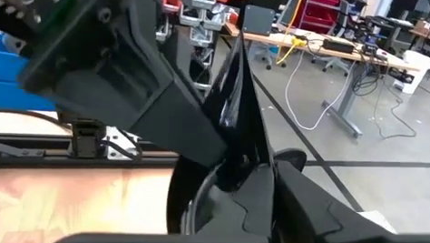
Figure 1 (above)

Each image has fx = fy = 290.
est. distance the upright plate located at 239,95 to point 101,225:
0.40 m
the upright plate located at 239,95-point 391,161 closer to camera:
the upright plate located at 239,95
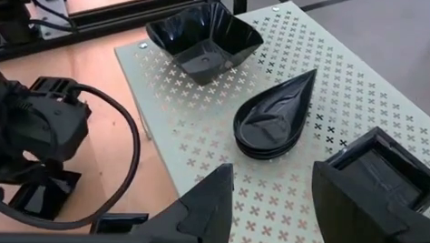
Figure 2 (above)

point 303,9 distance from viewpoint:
2.24 m
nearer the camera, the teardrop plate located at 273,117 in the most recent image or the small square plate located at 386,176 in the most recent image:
the small square plate
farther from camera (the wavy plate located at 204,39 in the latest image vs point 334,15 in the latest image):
point 334,15 in the latest image
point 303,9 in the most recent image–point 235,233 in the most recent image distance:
2.36 m
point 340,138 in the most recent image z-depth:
0.24 m
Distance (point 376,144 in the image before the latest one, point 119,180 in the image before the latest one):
2.80 m
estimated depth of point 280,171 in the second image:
0.22 m
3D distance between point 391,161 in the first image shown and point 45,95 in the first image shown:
2.91 m
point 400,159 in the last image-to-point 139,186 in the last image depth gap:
0.19 m
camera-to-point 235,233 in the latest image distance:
0.20 m
